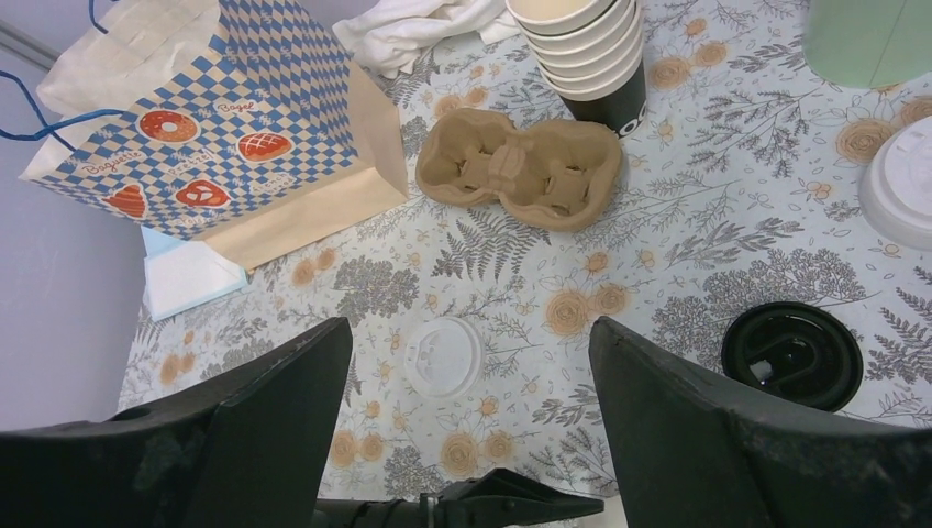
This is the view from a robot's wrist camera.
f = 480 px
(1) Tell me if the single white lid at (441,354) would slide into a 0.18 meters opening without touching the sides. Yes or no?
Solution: Yes
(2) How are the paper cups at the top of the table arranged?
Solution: They are stacked inside one another.
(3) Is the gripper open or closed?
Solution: It's open
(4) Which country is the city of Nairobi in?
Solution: Kenya
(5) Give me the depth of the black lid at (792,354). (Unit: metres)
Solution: 0.345 meters
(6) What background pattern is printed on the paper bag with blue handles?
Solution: Blue and cream checks
